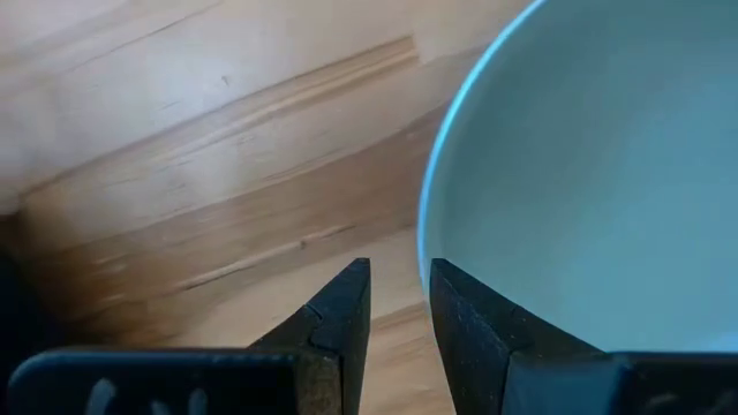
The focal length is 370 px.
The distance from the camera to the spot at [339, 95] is 13.1 centimeters.
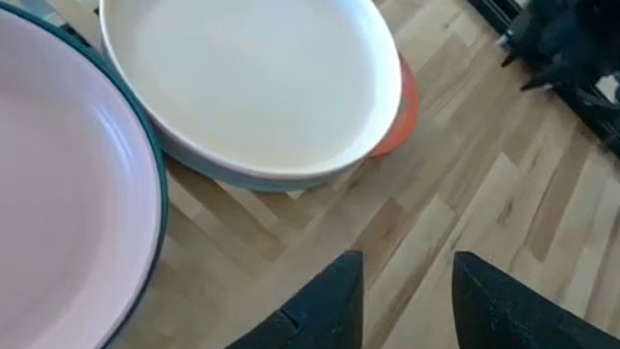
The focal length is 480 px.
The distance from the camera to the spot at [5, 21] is 24.4 centimeters.
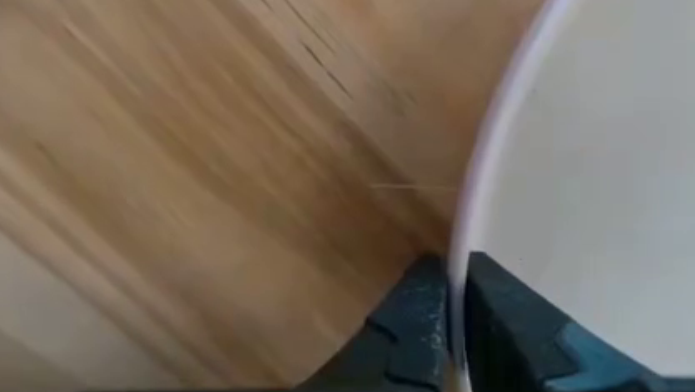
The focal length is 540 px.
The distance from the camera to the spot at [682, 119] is 10.8 centimeters.
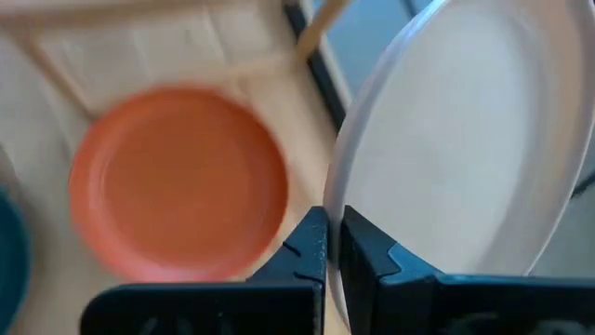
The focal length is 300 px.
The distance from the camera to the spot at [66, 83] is 29.4 centimeters.
